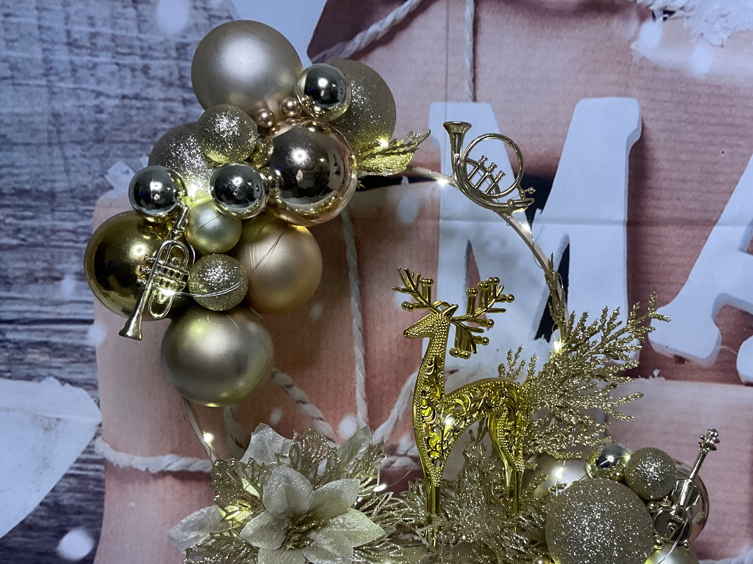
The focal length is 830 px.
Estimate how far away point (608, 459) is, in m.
0.509
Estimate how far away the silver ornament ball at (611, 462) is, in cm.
52.3
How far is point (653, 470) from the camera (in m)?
0.476
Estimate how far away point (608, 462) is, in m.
0.509
